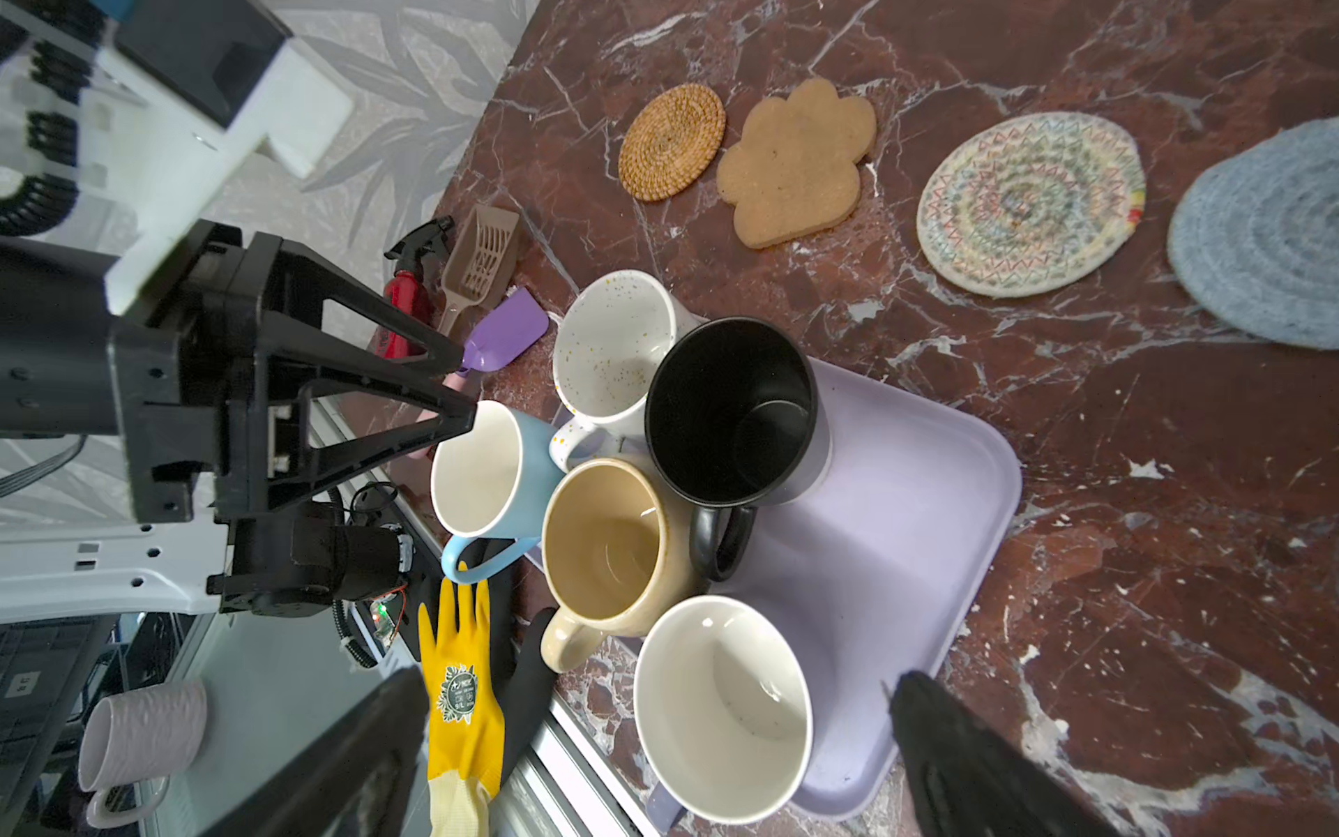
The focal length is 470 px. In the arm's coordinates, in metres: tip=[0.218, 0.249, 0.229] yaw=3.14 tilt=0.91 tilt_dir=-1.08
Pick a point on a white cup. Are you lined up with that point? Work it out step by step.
White cup: pixel (722, 710)
Spot straight below the gripper: (839, 615)
Error right in the picture ≈ -0.070 m
Error up in the picture ≈ -0.051 m
Picture right, in the arm's axes = (cos(yaw), sin(yaw)) = (cos(3.14), sin(3.14)) = (-1.000, 0.002)
Picture up, in the arm's axes = (-sin(yaw), cos(yaw)) = (-0.002, -1.000)
Move = error right · picture right + error up · picture up = -0.070 · (-1.000, 0.002) + (-0.051) · (-0.002, -1.000) = (0.070, 0.051) m
Target = tip + move = (0.218, 0.249) + (0.070, 0.051) = (0.288, 0.300) m
Length of the move = √(0.070² + 0.051²) = 0.087 m
Lined up (within 0.02 m)? 0.087 ≥ 0.02, so no
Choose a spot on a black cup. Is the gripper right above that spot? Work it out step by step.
Black cup: pixel (736, 423)
Spot straight below the gripper: (839, 615)
Error right in the picture ≈ -0.048 m
Error up in the picture ≈ 0.112 m
Picture right, in the arm's axes = (cos(yaw), sin(yaw)) = (cos(3.14), sin(3.14)) = (-1.000, 0.002)
Picture up, in the arm's axes = (-sin(yaw), cos(yaw)) = (-0.002, -1.000)
Move = error right · picture right + error up · picture up = -0.048 · (-1.000, 0.002) + 0.112 · (-0.002, -1.000) = (0.048, -0.112) m
Target = tip + move = (0.218, 0.249) + (0.048, -0.112) = (0.266, 0.137) m
Length of the move = √(0.048² + (-0.112)²) = 0.122 m
Lined up (within 0.02 m)? 0.122 ≥ 0.02, so no
